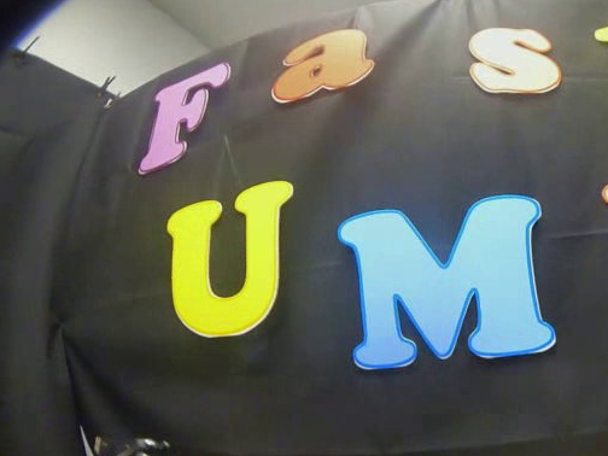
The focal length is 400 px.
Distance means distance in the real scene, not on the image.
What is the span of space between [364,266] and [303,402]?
300 millimetres

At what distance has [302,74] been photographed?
810 millimetres

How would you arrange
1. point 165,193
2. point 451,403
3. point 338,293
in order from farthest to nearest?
point 165,193 > point 338,293 > point 451,403

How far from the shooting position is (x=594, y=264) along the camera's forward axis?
1.561 ft

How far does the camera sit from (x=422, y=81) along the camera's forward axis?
0.684 meters

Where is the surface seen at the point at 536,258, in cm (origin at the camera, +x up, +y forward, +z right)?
(-4.6, 52.0, 35.8)

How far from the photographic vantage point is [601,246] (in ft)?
1.563

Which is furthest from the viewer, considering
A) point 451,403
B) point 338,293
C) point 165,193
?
point 165,193

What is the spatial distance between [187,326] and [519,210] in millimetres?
679

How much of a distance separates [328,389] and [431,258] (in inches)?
12.29

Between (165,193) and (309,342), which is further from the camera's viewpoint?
(165,193)

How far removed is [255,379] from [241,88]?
0.707 m

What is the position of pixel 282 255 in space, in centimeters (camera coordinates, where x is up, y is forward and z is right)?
(-5.3, 70.9, -3.8)

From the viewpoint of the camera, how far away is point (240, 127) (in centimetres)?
82.9

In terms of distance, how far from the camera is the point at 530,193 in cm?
54.8

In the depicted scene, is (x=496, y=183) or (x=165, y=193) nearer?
(x=496, y=183)

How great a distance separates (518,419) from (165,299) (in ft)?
2.470

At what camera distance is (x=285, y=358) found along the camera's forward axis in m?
0.669

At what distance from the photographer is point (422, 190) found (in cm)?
62.5

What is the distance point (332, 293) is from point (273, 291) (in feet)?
0.380

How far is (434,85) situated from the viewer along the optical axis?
672 millimetres

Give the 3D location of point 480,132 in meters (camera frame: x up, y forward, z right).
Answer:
(0.202, 0.610, 0.285)

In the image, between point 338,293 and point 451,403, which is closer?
point 451,403
